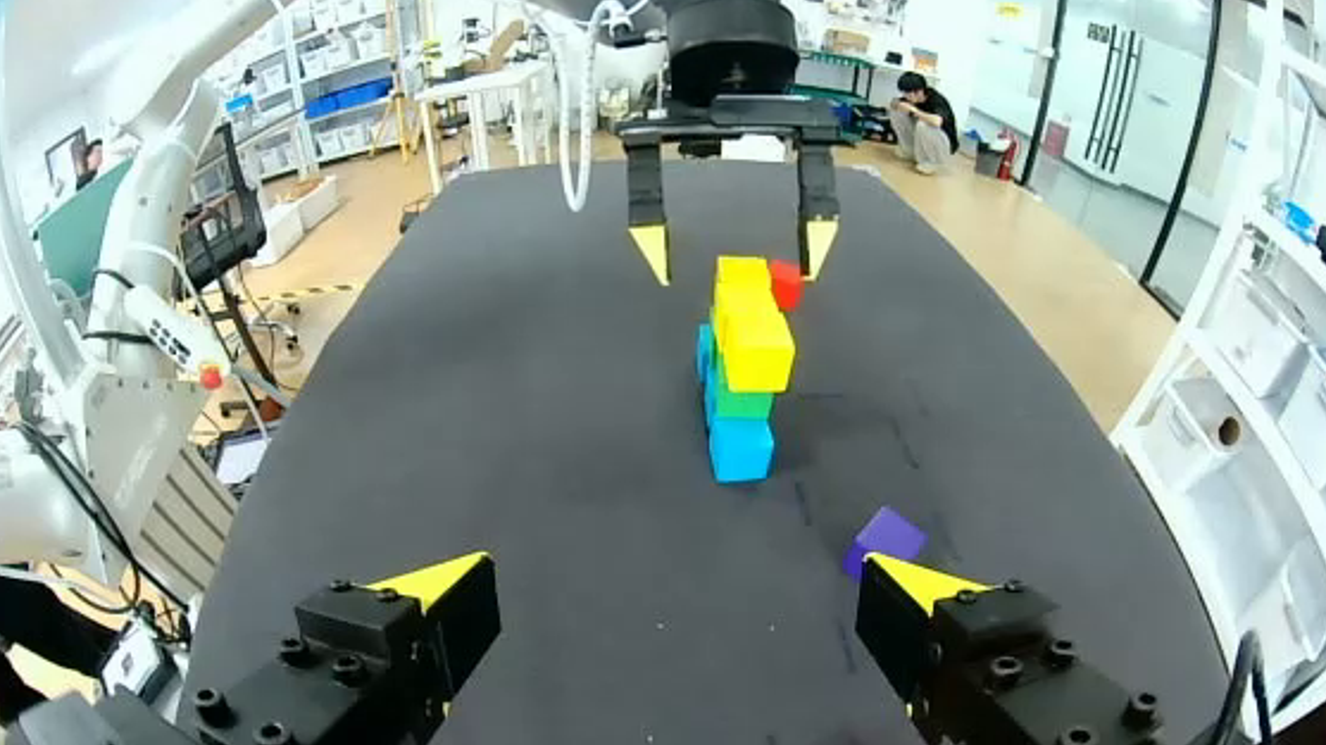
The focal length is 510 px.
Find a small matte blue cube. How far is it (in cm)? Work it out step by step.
Position in the image: (741, 443)
Edge pixels: (710, 451), (772, 451)
Apparent span = 772 - 710 = 62 px
True span ≈ 3.5 cm
Depth = focal length × true span / apparent span = 510 × 3.5 / 62 = 28.8 cm
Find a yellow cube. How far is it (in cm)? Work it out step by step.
Position in the image: (758, 336)
Edge pixels: (752, 308), (763, 391)
Apparent span = √((763 - 752)² + (391 - 308)²) = 84 px
True span ≈ 4.4 cm
Depth = focal length × true span / apparent span = 510 × 4.4 / 84 = 26.7 cm
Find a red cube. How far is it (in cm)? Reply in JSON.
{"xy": [784, 272], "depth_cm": 41.9}
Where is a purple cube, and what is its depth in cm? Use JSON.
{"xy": [889, 534], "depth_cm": 23.2}
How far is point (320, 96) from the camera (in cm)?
297.6
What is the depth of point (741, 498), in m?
0.283
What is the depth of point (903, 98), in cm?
319.9
